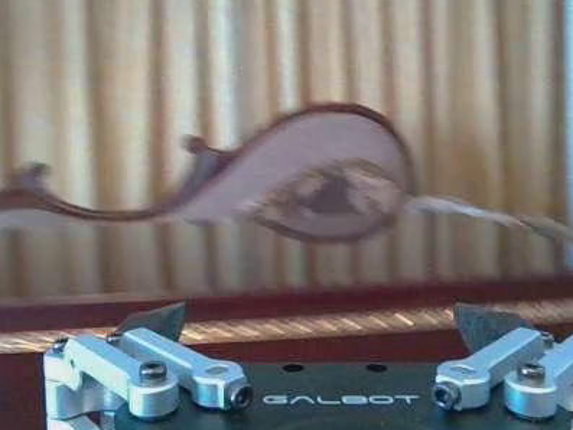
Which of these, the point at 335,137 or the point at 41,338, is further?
the point at 335,137

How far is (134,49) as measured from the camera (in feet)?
8.230

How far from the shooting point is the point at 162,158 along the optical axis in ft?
8.439

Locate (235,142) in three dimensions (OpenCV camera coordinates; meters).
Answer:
(-0.225, -0.328, 2.520)

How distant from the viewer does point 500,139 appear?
104.94 inches

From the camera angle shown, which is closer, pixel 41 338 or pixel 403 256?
pixel 41 338

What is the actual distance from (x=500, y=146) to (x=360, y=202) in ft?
3.927

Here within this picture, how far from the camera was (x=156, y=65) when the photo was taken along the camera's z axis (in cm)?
252.2

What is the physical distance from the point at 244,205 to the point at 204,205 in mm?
234

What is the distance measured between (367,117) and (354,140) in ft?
0.361

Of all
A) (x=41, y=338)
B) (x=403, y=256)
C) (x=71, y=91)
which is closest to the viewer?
(x=41, y=338)

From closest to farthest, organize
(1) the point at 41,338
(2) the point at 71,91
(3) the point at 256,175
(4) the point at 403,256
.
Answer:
(1) the point at 41,338
(4) the point at 403,256
(3) the point at 256,175
(2) the point at 71,91

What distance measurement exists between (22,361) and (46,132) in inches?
89.74

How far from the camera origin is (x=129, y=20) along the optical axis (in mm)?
2492

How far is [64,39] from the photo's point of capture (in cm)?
247.2

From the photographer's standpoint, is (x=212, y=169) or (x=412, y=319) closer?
(x=412, y=319)

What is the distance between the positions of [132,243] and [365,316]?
31.9cm

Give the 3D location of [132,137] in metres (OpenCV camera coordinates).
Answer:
(-0.698, -0.351, 2.551)

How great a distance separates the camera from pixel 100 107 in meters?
2.532

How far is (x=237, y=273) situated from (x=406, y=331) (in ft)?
0.521

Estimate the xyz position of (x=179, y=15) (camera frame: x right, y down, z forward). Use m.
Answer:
(-0.480, -0.902, 2.503)

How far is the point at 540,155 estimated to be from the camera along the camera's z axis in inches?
107.43

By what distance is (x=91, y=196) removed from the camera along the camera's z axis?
2517 mm
